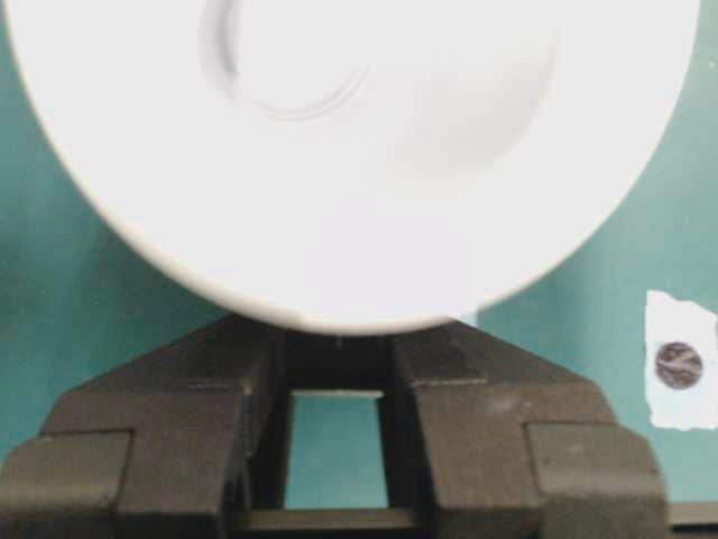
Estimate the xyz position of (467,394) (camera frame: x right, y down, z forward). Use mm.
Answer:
(14, 15, 83)

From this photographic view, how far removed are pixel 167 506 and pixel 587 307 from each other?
12.1cm

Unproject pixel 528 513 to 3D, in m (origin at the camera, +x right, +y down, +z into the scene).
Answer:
(0.017, 0.024, 0.068)

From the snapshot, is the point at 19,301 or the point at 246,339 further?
the point at 19,301

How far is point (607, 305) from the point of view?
16.4 cm

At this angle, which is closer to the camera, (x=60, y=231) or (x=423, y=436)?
(x=423, y=436)

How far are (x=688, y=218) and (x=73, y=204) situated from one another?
0.143 meters

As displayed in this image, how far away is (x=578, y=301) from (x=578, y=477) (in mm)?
99

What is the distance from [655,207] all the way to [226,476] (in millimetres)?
131

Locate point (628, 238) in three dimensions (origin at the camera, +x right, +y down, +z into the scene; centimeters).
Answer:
(6.6, -0.6, 16.6)

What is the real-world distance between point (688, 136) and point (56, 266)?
151 mm

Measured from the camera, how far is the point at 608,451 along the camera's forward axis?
0.240 feet

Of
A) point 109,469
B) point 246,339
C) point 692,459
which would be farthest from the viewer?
point 692,459

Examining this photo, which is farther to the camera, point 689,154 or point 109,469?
point 689,154

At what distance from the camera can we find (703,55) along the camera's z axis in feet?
0.567

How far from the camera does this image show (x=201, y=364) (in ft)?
0.314

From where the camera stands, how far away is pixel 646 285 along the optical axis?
0.538ft

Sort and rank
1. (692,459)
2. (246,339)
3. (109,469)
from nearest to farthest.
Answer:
(109,469) < (246,339) < (692,459)

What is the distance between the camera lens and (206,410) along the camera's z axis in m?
0.081

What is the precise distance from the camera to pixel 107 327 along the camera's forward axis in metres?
0.161

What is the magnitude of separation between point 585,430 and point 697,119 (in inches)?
4.82

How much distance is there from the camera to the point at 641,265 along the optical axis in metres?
0.165

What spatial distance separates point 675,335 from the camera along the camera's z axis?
6.40 inches
